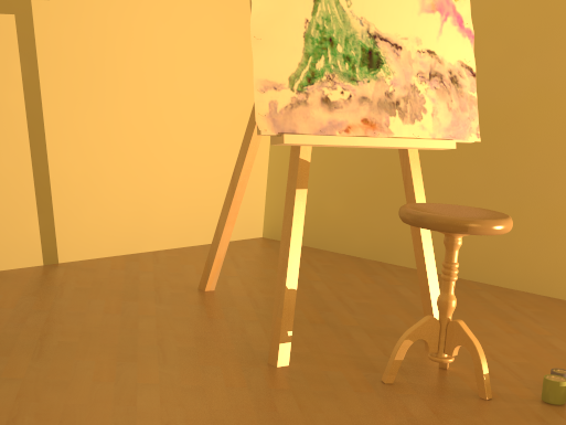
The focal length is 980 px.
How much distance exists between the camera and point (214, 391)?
9.35ft

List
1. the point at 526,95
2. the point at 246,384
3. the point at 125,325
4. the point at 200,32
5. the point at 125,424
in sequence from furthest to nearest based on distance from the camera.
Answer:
1. the point at 200,32
2. the point at 526,95
3. the point at 125,325
4. the point at 246,384
5. the point at 125,424

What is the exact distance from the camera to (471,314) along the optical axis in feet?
13.6

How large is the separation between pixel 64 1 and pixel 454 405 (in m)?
2.47

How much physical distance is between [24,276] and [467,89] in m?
1.97

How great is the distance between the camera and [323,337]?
356cm

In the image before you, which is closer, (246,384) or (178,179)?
(246,384)

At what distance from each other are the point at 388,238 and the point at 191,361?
2216 millimetres

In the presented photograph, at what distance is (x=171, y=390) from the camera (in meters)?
2.83

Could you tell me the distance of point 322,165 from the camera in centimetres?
536

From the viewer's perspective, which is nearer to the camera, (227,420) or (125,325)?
(227,420)

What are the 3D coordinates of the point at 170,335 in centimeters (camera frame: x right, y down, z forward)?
(-39, 43, 341)

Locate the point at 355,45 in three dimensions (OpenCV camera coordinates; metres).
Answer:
(0.25, -0.57, 3.32)

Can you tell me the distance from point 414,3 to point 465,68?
0.33 meters

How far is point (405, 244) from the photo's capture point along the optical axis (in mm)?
5083

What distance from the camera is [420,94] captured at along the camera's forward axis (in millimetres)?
3506

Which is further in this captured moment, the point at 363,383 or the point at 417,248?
the point at 417,248

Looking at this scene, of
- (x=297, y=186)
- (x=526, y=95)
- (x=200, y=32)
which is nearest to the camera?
(x=297, y=186)

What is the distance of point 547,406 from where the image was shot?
298 centimetres

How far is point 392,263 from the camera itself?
514 centimetres

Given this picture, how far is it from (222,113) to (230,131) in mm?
126

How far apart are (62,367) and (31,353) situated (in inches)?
6.4

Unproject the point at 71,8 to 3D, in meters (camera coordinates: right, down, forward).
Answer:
(-0.93, -0.90, 4.27)
